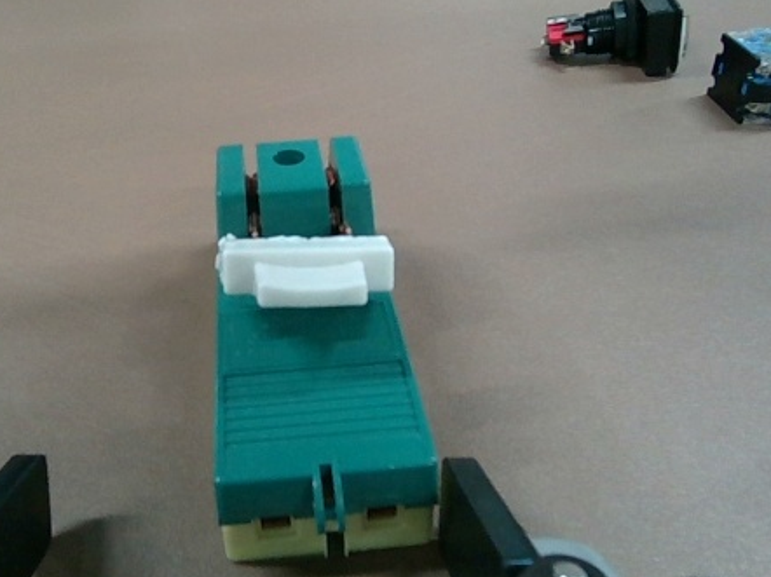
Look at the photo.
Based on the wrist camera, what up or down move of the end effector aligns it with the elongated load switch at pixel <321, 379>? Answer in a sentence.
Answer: Shift 1.3 in up to line up.
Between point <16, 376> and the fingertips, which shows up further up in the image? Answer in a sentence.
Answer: In the image, point <16, 376> appears further up.
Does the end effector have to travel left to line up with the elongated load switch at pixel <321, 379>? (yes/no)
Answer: no
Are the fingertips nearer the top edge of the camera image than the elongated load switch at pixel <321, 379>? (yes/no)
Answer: No.
